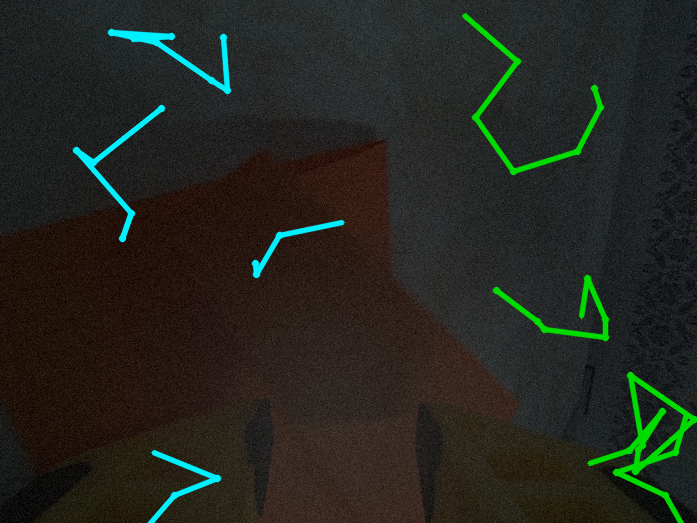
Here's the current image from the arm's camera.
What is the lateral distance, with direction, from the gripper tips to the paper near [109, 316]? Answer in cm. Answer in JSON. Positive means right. {"right_cm": -4.0}
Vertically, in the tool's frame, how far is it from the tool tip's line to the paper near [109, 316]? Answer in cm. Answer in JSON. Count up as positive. {"up_cm": 3.2}
